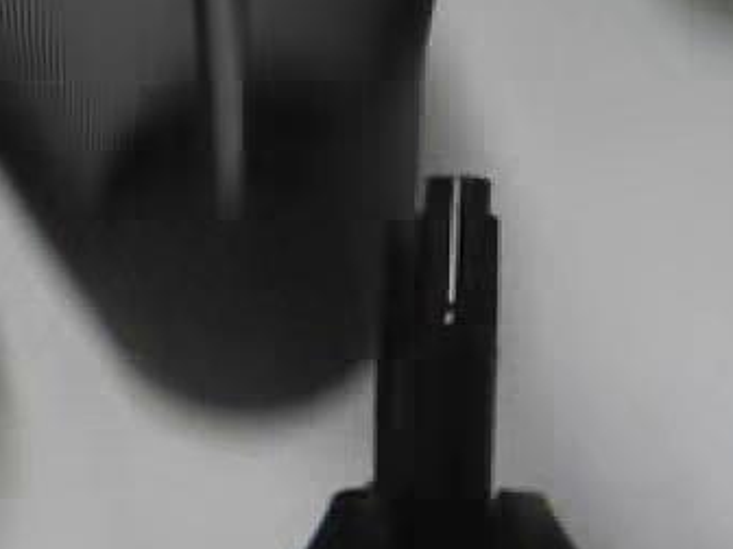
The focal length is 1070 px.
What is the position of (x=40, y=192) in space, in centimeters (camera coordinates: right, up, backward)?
(-5.0, 1.3, -16.8)

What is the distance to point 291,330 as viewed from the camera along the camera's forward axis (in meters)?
0.192

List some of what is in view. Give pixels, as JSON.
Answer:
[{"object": "blurred mesh pen holder", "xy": [186, 88]}]

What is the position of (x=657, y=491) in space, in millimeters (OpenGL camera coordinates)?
(68, -50, -246)

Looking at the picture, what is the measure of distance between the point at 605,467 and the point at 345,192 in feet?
0.369

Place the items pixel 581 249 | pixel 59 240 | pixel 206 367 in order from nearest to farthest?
pixel 59 240 → pixel 206 367 → pixel 581 249

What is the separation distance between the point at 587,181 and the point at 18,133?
0.491 ft

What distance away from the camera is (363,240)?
18.2cm

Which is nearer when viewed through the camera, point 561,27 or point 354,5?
point 354,5

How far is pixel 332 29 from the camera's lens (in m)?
0.192

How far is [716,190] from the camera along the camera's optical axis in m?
0.272

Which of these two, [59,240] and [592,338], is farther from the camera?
[592,338]

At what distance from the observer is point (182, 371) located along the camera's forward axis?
8.62 inches

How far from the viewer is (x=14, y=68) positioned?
0.179 meters

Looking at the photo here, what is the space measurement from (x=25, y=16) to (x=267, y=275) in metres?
0.064

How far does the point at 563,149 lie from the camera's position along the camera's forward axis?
0.277 metres

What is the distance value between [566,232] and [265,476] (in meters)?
0.096

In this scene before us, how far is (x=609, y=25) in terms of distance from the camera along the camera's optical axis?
0.289 m
